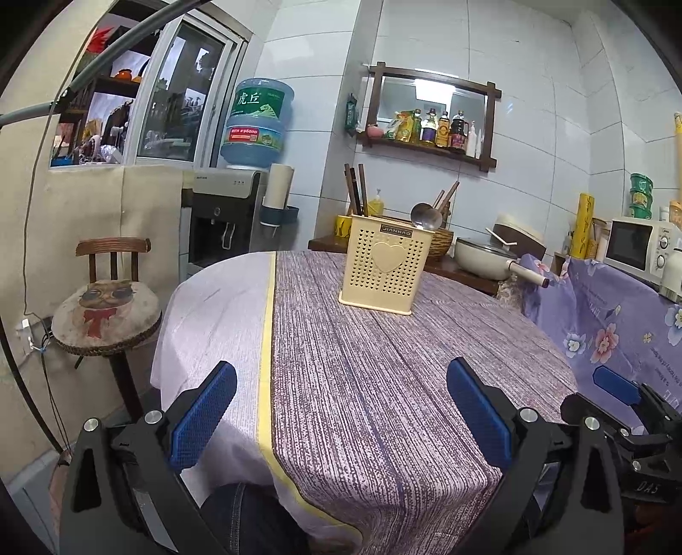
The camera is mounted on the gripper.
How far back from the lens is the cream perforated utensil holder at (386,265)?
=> The cream perforated utensil holder at (386,265) lies at roughly 0.429 meters from the camera.
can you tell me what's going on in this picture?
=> it's a wide view of a tiled kitchen or dining area with a cloth-covered table, a basket on top, a water dispenser and a chair on the left, a microwave on the right, and gripper fingers in the foreground.
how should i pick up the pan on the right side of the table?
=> grip it firmly by its long handle and keep it level so the lid doesn't slide off.
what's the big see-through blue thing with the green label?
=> a large water bottle
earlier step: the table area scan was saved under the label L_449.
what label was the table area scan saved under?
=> it was saved under the label L_449.
